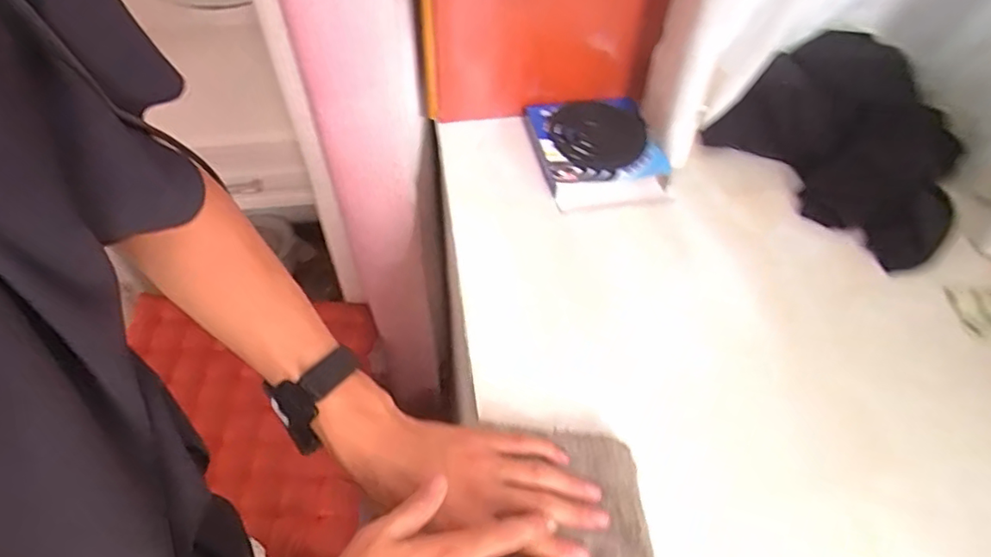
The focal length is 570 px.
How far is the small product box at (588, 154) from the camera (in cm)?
67.5
